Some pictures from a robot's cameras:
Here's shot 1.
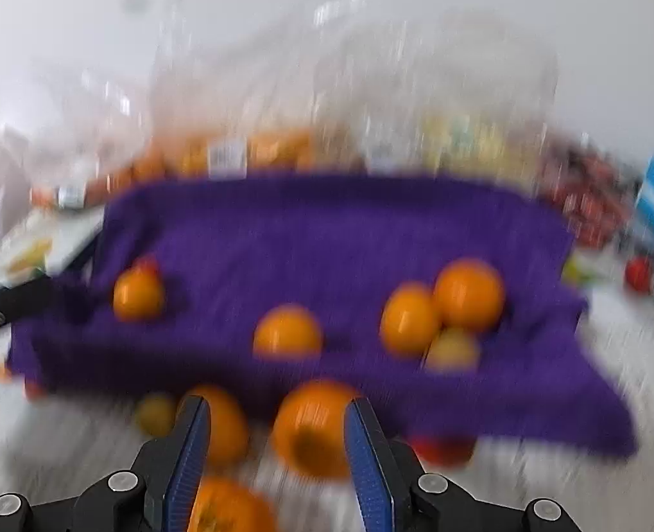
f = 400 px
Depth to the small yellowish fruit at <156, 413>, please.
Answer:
~6.5 inches
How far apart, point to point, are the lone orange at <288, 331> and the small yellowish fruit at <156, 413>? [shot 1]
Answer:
~3.0 inches
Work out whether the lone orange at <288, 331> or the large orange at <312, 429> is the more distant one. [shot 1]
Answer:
The lone orange
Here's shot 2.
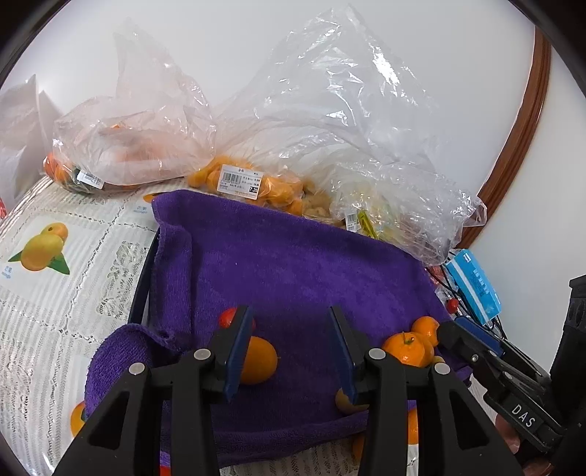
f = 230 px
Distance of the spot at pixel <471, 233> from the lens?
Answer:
~20.7 inches
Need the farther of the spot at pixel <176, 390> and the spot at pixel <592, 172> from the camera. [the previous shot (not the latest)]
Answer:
The spot at pixel <592, 172>
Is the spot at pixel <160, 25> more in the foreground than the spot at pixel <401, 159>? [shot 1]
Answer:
Nope
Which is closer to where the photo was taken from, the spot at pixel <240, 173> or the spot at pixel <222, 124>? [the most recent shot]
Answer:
The spot at pixel <222, 124>
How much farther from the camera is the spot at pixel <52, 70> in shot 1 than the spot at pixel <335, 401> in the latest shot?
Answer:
5.9 inches
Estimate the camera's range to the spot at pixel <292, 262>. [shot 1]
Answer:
~11.1 inches
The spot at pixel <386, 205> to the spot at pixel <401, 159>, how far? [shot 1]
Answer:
~1.9 inches
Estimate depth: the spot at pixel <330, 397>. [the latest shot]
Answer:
~5.6 inches
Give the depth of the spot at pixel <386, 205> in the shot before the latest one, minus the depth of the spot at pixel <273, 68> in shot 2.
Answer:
6.7 inches
